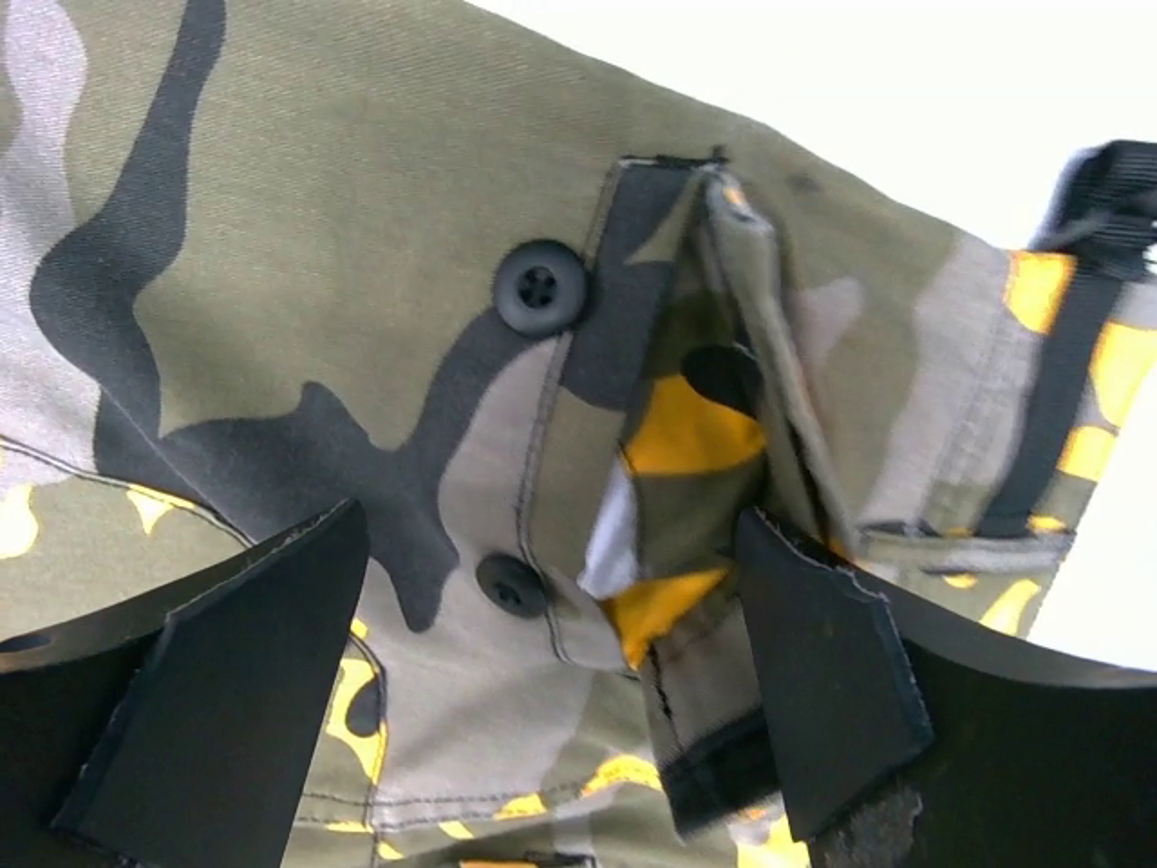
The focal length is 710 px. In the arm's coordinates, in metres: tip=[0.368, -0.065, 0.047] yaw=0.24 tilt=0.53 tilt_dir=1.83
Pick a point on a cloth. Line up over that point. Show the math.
Cloth: at (266, 203)
Going straight down, the gripper lands at: (551, 503)
Offset right in the image: about -0.061 m
Offset up in the image: about 0.062 m
Image right, in the arm's axes = (cos(yaw), sin(yaw)) = (cos(0.24), sin(0.24)) = (0.971, 0.238)
Image up, in the arm's axes = (-sin(yaw), cos(yaw)) = (-0.238, 0.971)
Move = offset right * image right + offset up * image up = -0.061 * (0.971, 0.238) + 0.062 * (-0.238, 0.971) = (-0.074, 0.046) m
Target = tip + move = (0.368, -0.065) + (-0.074, 0.046) = (0.294, -0.019) m
Length of the move = sqrt((-0.074)^2 + 0.046^2) = 0.087 m
Lined up already (within 0.02 m)? 0.087 >= 0.02, so no
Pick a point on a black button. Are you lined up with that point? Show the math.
Black button: at (539, 281)
Going straight down, the gripper lands at: (551, 503)
Offset right in the image: about -0.002 m
Offset up in the image: about 0.049 m
Image right, in the arm's axes = (cos(yaw), sin(yaw)) = (cos(0.24), sin(0.24)) = (0.971, 0.238)
Image up, in the arm's axes = (-sin(yaw), cos(yaw)) = (-0.238, 0.971)
Move = offset right * image right + offset up * image up = -0.002 * (0.971, 0.238) + 0.049 * (-0.238, 0.971) = (-0.014, 0.047) m
Target = tip + move = (0.368, -0.065) + (-0.014, 0.047) = (0.354, -0.018) m
Length of the move = sqrt((-0.014)^2 + 0.047^2) = 0.049 m
Lined up (within 0.02 m)? 0.049 >= 0.02, so no
